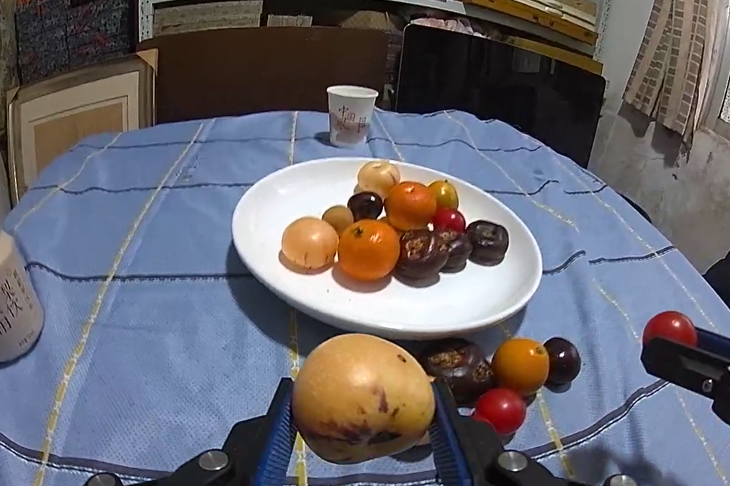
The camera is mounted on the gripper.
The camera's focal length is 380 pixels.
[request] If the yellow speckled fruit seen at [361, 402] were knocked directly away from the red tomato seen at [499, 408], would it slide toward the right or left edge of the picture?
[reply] Left
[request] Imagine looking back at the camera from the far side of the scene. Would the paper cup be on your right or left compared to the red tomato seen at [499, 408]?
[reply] Right
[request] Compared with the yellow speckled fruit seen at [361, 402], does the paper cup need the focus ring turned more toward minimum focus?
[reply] No
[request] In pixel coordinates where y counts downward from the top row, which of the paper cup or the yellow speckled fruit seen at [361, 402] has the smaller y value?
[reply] The paper cup
